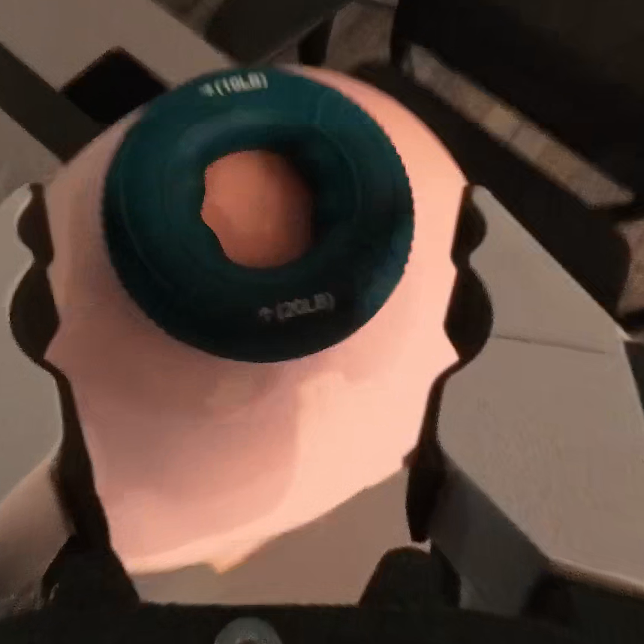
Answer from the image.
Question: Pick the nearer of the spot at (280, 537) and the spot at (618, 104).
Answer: The spot at (280, 537)

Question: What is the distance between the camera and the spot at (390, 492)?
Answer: Approximately 47.9 centimeters

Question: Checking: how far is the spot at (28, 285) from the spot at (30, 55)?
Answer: Approximately 53.0 centimeters

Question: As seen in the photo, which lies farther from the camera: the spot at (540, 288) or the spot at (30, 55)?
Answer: The spot at (30, 55)

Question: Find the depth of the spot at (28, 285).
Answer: Approximately 9.5 centimeters

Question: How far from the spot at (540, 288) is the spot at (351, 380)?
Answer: Approximately 7.4 centimeters

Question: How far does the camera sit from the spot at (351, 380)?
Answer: Approximately 16.8 centimeters

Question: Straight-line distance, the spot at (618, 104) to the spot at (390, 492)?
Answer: Approximately 57.1 centimeters

